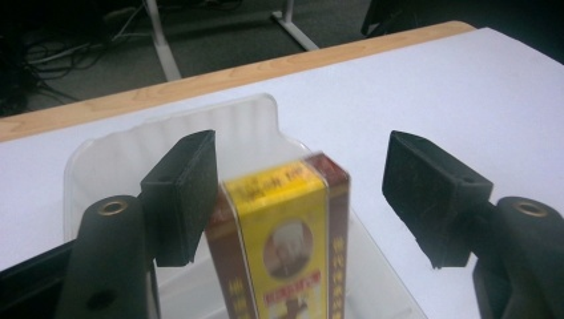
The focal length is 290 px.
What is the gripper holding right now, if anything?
The gripper doesn't appear to be holding anything.

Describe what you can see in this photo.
A yellow and maroon box with an oval portrait on its front stands in a translucent plastic container on a white tabletop with a wooden edge. Two dark gripper fingers are open on either side of the view. Behind the table there is a dark floor with cables and pale metal legs.

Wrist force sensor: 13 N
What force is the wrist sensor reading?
13 N

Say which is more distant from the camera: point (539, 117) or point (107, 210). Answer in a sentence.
It's point (539, 117).

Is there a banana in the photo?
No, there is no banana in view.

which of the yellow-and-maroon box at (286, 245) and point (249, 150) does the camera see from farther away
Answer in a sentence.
Point (249, 150) lies farther out.

